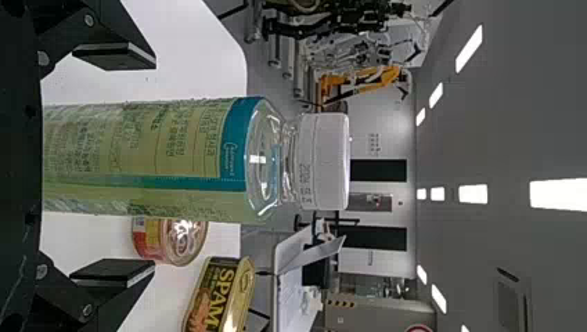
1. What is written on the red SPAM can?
The SPAM can isn't red; it's dark with yellow.
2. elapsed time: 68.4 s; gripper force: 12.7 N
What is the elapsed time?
68.4 s
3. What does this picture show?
A sideways view of a robot gripper at a clear bottle of pale yellow-green liquid, with cans on a white table and a large lab-like room behind.
4. What depth would a depth sensor at the camera report for the spot at pixel <370, 202>? (Unit: cm) Round it. Spell it out.
Nine hundred twenty-one centimetres
